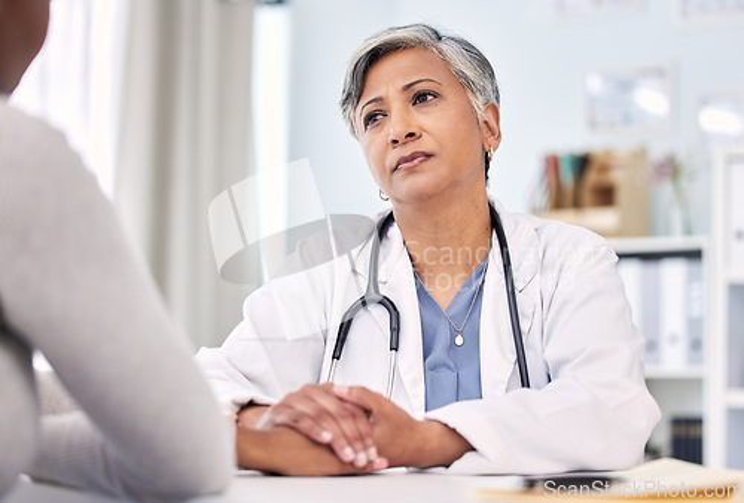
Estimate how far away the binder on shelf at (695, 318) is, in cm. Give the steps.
Endpoints: (694, 258), (694, 365)
Physical size ≈ 35.0 cm
Size in the image = 365 − 258 = 107 px
Focal length ≈ 870 px
Depth = focal length × physical size ÷ size in the image = 870 × 35.0 ÷ 107 = 284.6 cm
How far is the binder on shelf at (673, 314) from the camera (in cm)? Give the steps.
Endpoints: (674, 258), (673, 369)
Physical size ≈ 36.7 cm
Size in the image = √((674 − 673)² + (369 − 258)²) = 111 px
Depth = focal length × physical size ÷ size in the image = 870 × 36.7 ÷ 111 = 287.6 cm
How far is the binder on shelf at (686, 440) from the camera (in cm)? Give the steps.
Endpoints: (686, 416), (686, 461)
Physical size ≈ 15.1 cm
Size in the image = 461 − 416 = 45 px
Depth = focal length × physical size ÷ size in the image = 870 × 15.1 ÷ 45 = 291.9 cm
